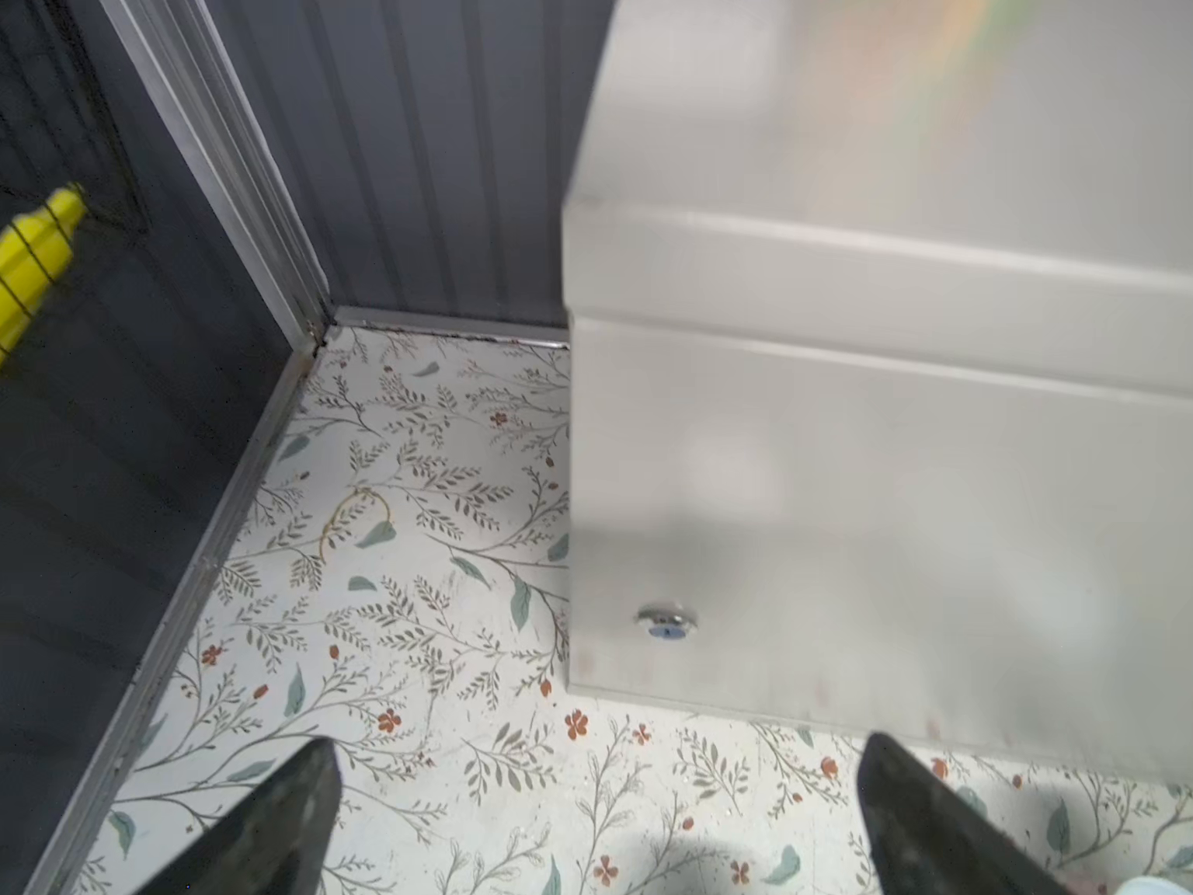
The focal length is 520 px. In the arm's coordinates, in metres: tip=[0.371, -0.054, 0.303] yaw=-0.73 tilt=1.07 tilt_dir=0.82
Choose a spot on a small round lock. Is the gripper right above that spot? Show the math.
Small round lock: pixel (669, 623)
Going straight down, the gripper lands at: (571, 831)
Error right in the picture: about 0.037 m
Error up in the picture: about 0.062 m
Picture right, in the arm's axes = (cos(yaw), sin(yaw)) = (cos(-0.73), sin(-0.73)) = (0.745, -0.667)
Picture up, in the arm's axes = (-sin(yaw), cos(yaw)) = (0.667, 0.745)
Move = error right * picture right + error up * picture up = 0.037 * (0.745, -0.667) + 0.062 * (0.667, 0.745) = (0.069, 0.022) m
Goal = tip + move = (0.371, -0.054) + (0.069, 0.022) = (0.440, -0.032) m
Distance to move = sqrt(0.069^2 + 0.022^2) = 0.072 m
Lined up (within 0.02 m)? 0.072 >= 0.02, so no
